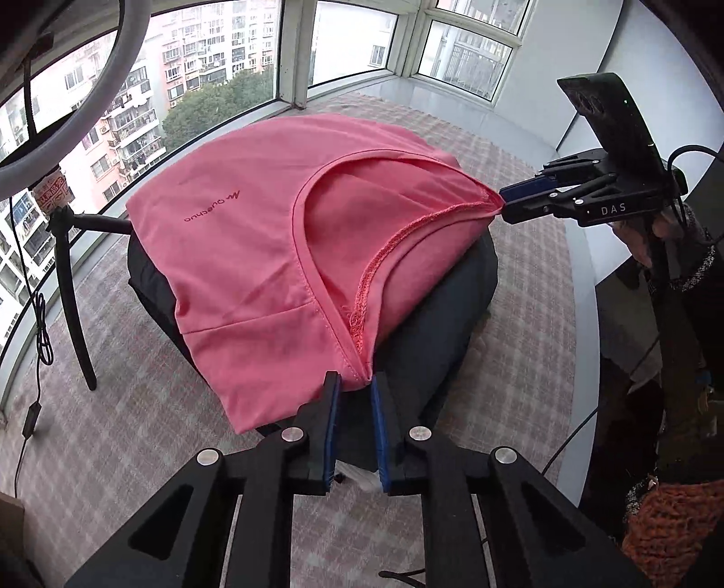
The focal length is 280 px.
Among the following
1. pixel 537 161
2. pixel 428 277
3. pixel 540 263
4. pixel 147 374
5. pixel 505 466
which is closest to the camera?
pixel 505 466

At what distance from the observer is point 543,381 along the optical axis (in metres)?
0.307

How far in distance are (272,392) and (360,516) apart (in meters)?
0.184

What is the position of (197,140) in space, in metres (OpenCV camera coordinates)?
(-0.318, -0.330, 0.416)

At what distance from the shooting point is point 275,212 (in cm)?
16.8

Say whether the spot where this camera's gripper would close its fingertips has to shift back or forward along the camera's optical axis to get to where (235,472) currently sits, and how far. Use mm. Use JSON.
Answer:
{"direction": "back", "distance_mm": 65}

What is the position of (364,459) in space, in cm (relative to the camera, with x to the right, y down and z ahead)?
(0.5, 10.2, 16.6)

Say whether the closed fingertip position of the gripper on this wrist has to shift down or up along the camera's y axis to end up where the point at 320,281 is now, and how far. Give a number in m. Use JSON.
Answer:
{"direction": "up", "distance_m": 0.048}

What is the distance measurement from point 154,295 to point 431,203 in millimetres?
210

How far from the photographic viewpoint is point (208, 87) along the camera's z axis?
350 mm

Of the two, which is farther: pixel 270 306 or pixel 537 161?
pixel 537 161

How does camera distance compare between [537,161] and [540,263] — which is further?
[537,161]

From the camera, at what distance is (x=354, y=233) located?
17.2 cm

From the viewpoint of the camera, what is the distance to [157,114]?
0.301 metres

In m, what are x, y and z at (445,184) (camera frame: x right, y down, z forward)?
(0.072, -0.099, 0.206)

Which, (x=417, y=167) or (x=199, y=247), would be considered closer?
(x=199, y=247)

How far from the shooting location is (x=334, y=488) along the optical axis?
0.740 ft

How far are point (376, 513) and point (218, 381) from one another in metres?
0.204

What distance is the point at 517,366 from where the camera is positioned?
0.313 meters

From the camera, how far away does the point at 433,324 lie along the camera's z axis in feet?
0.616

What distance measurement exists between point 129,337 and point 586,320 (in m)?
0.705

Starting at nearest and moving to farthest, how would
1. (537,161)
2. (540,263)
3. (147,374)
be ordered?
(147,374) < (540,263) < (537,161)

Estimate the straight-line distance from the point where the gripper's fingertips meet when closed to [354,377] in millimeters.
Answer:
6

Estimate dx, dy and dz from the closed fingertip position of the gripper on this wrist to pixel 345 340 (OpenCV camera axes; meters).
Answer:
(-0.006, -0.017, 0.010)

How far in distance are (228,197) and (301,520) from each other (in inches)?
11.29

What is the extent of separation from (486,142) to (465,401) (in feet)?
2.448

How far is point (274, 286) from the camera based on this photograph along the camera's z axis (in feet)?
0.480
